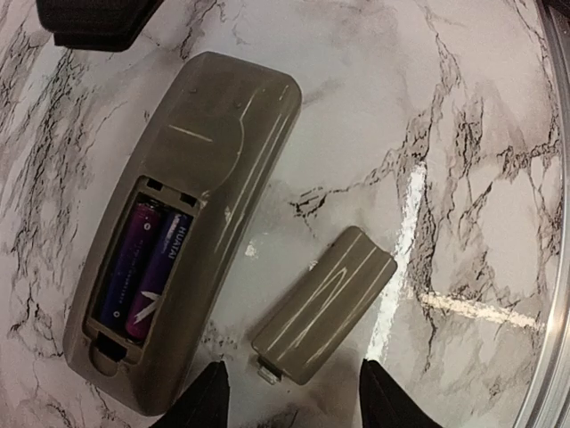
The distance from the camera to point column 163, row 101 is 0.091 m.
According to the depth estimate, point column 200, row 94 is 0.092 m from the camera.
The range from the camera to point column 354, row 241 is 0.103 m.
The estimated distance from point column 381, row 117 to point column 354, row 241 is 0.053 m.
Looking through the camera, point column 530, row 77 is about 0.122 m away.
